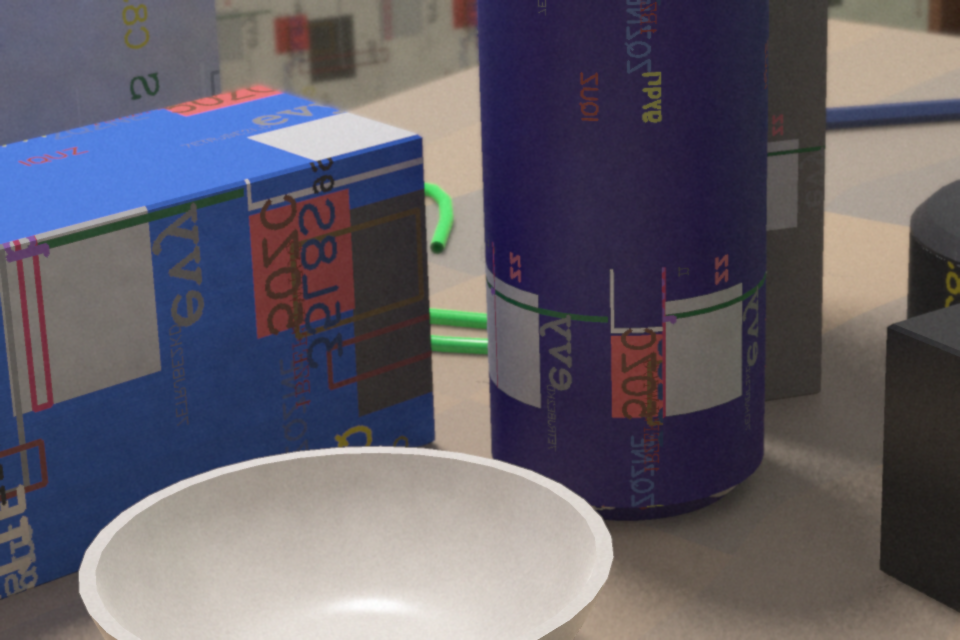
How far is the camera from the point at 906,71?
2.804 feet

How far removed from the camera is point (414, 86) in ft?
12.408

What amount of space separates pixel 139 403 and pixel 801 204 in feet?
0.537

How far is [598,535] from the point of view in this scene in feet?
1.457

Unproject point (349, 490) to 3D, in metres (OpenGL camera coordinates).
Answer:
(-0.026, -0.034, -0.483)

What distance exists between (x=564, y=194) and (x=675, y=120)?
27mm

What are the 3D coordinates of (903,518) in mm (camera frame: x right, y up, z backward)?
(85, -40, -480)

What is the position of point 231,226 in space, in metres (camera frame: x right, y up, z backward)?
(-0.052, 0.020, -0.505)

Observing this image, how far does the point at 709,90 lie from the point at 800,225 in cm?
8.9

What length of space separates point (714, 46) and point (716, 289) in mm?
52

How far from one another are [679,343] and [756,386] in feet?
0.094

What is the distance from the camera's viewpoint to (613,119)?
479 mm

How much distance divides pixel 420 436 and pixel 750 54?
126 millimetres

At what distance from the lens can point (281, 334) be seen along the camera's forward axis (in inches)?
20.51

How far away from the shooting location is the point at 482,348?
60.9 centimetres

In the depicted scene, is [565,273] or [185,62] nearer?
[565,273]

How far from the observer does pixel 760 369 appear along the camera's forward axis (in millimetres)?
519

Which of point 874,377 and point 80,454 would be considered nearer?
point 80,454

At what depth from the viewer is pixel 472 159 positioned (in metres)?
0.771

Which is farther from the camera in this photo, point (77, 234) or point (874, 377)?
point (874, 377)

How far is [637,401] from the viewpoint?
0.500 m
